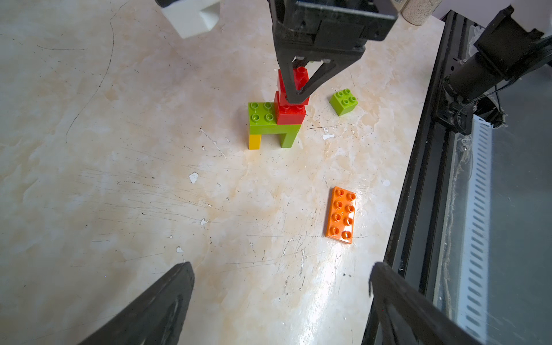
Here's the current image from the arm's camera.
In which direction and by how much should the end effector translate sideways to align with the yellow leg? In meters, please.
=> 0.031 meters left
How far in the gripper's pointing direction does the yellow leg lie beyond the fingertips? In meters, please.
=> 0.176 meters
